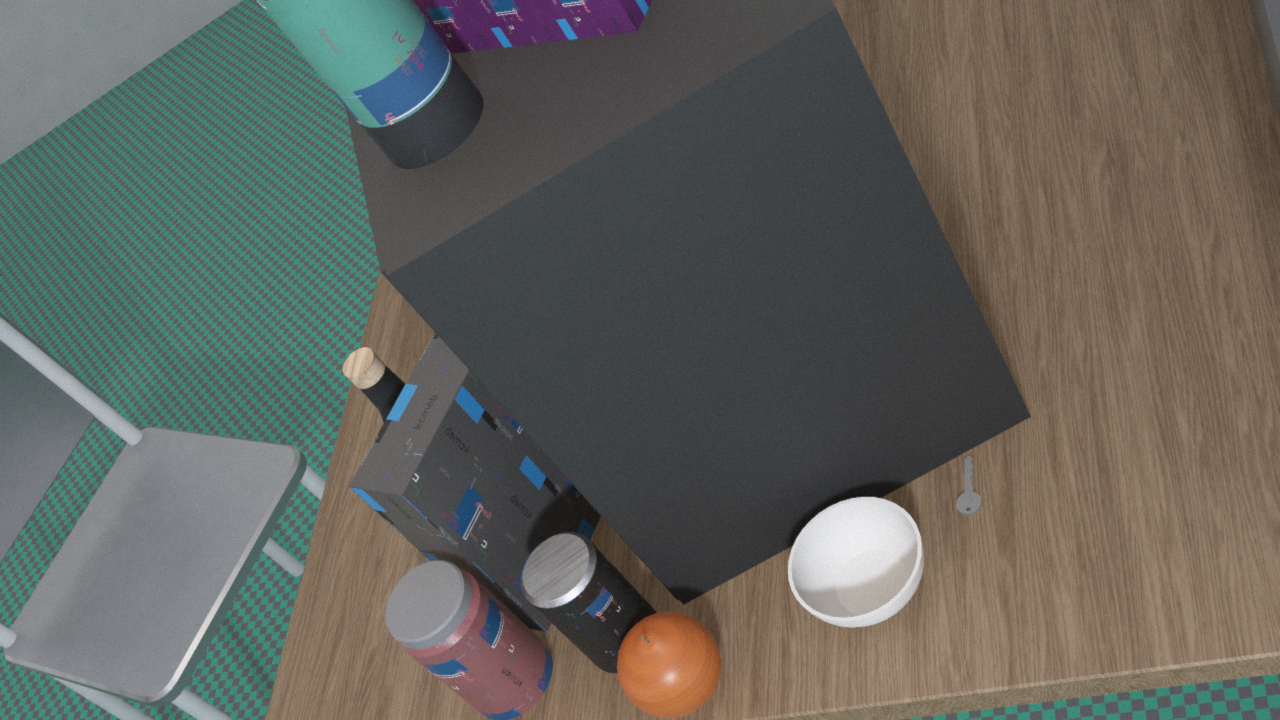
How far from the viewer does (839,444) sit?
115.0cm

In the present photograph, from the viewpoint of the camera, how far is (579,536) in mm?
1163

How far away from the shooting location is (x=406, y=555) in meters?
1.41

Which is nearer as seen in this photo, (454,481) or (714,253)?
(714,253)

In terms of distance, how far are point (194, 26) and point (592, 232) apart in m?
3.81

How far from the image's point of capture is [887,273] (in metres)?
1.04

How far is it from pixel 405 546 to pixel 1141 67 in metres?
0.81

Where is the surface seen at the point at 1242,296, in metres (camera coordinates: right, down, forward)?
(0.467, -0.049, 1.165)

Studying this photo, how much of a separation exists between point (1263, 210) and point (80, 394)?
6.154 feet

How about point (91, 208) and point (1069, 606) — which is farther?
point (91, 208)

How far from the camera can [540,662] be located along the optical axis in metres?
1.23

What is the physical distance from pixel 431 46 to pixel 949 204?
0.59 meters

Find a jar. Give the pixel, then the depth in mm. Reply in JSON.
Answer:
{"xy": [469, 640], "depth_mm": 1159}

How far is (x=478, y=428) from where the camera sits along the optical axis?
3.903 ft

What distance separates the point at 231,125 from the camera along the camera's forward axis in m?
4.01

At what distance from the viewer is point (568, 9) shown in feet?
3.19

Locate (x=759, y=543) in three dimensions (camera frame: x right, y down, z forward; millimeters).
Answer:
(96, 147, 1205)

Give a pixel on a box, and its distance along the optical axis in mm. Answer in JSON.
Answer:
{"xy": [468, 480], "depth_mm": 1184}

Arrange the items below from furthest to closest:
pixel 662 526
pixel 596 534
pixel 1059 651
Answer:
pixel 596 534, pixel 662 526, pixel 1059 651
